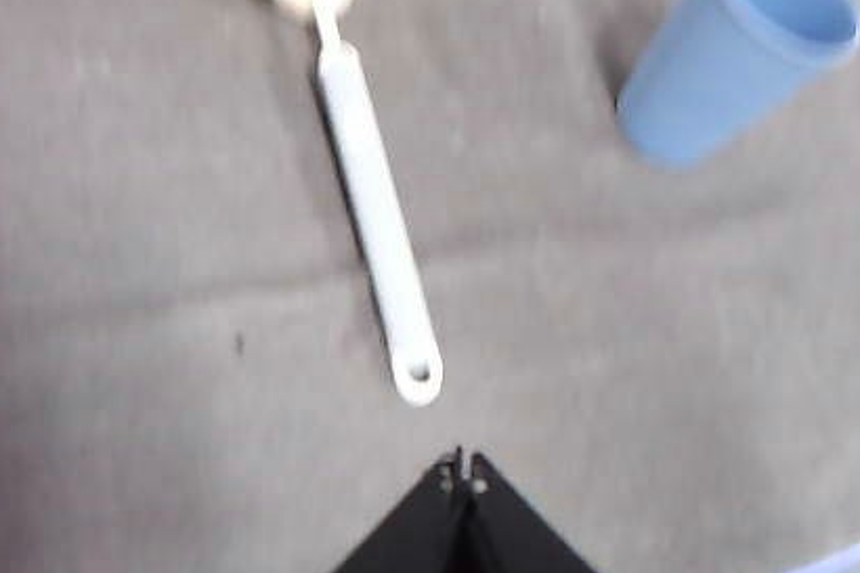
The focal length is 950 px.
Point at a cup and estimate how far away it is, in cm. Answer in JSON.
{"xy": [724, 66], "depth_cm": 43.9}
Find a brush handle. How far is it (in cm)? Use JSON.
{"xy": [397, 290], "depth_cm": 38.5}
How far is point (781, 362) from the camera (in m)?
0.46
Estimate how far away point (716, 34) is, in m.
0.43
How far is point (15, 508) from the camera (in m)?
0.30
